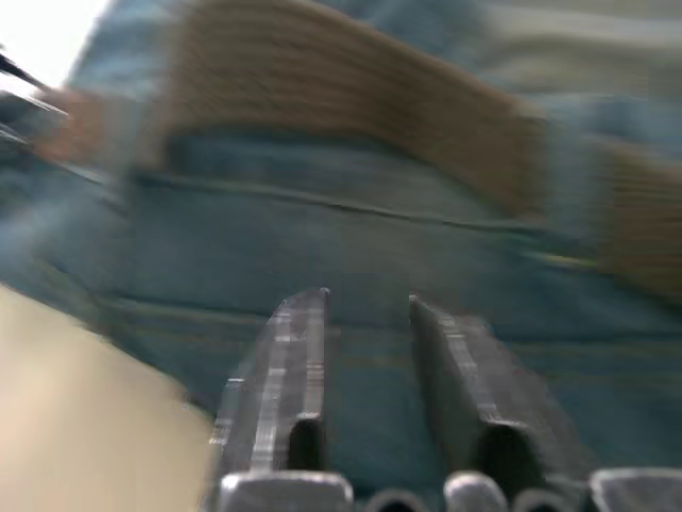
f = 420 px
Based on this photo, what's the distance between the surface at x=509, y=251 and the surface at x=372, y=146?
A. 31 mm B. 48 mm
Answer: B
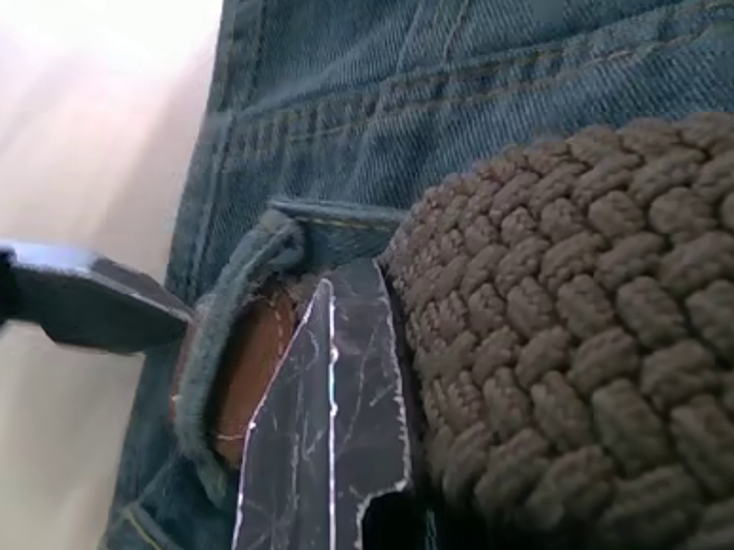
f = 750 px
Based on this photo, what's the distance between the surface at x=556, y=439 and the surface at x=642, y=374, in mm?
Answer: 9 mm
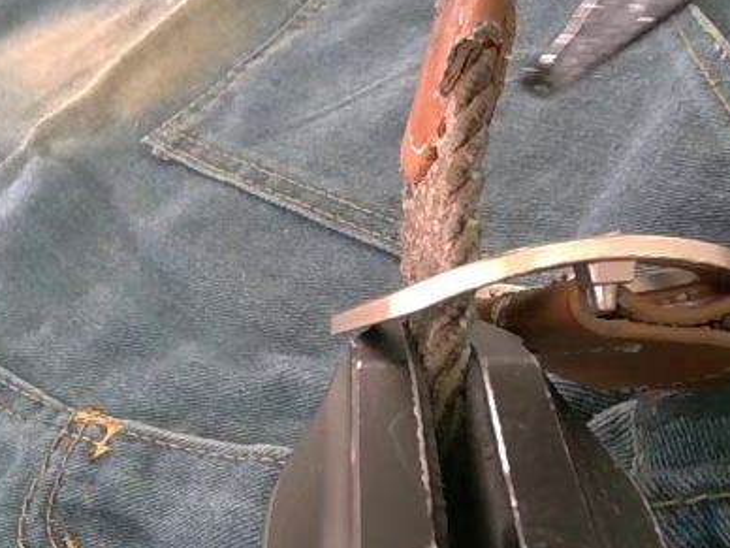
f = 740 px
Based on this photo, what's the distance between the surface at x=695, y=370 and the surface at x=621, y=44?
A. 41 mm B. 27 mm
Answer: A
